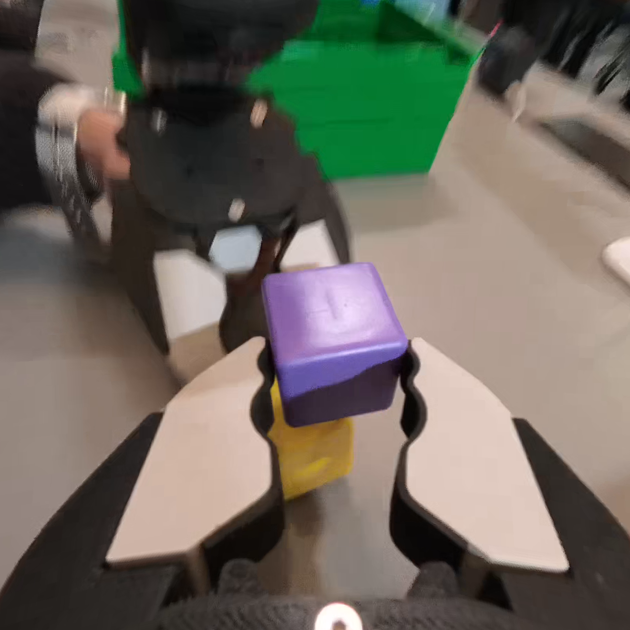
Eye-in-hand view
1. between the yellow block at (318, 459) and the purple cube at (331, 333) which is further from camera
The yellow block
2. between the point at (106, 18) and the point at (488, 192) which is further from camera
The point at (106, 18)
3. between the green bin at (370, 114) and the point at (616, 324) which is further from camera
The green bin at (370, 114)
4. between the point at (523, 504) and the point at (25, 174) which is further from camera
The point at (25, 174)
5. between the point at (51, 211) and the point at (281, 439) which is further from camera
The point at (51, 211)
